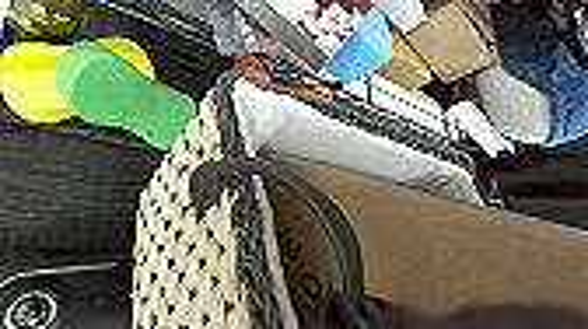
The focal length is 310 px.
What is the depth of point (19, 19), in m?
0.454
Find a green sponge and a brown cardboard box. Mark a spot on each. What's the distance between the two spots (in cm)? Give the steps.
Green sponge: at (113, 99), depth ≈ 48.2 cm
Brown cardboard box: at (453, 40), depth ≈ 48.0 cm
Gap across the image ≈ 53.1 cm
Depth gap = 48.2 − 48.0 = 0.2 cm
Distance = √(gap across the image² + depth gap²) = √(53.1² + 0.2²) = 53.1 cm
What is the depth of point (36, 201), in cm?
63.5
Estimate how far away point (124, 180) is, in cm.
74.6
